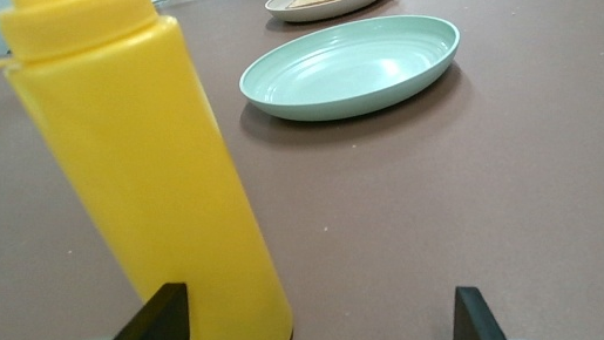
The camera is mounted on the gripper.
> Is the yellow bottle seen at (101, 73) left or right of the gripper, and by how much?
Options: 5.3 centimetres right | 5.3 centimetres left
5.3 centimetres left
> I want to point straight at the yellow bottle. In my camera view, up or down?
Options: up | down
up
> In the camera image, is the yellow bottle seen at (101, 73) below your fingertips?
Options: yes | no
no
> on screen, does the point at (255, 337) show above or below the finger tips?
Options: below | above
below
